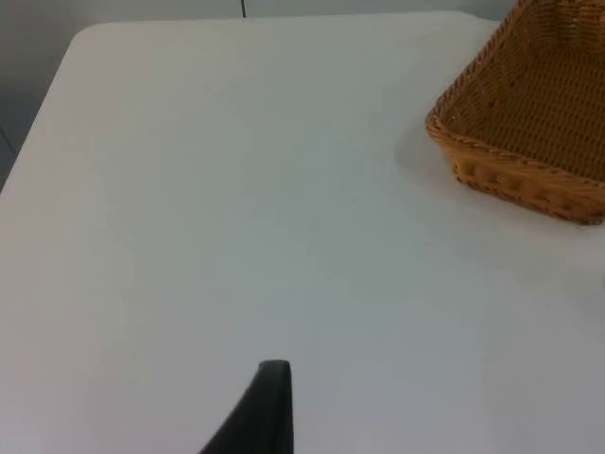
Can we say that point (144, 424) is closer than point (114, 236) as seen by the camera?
Yes

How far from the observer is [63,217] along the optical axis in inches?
21.35

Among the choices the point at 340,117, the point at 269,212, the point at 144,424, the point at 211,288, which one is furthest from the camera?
the point at 340,117

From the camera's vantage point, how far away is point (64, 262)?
0.508 metres

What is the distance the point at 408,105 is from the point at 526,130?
0.125m

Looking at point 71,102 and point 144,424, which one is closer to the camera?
point 144,424

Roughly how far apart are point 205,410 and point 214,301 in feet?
0.308

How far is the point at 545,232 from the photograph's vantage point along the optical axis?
1.688 ft

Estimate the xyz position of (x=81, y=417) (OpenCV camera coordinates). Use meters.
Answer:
(-0.159, 0.128, 0.415)

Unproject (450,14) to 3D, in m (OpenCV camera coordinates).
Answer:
(0.186, -0.288, 0.756)

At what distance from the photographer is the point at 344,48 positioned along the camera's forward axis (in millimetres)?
712

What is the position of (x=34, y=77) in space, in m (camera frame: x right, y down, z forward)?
(-0.388, -0.229, 0.836)

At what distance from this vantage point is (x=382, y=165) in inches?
22.67

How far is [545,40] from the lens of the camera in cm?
66.0

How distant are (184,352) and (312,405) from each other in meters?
0.107

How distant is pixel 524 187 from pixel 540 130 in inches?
4.65

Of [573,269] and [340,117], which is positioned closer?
[573,269]

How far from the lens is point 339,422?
1.338ft

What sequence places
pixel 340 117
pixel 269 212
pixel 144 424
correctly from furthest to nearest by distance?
pixel 340 117, pixel 269 212, pixel 144 424

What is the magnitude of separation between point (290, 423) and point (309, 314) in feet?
1.061

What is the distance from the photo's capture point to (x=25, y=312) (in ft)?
1.557

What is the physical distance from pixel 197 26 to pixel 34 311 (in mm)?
443

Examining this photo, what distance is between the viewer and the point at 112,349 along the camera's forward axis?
1.478ft
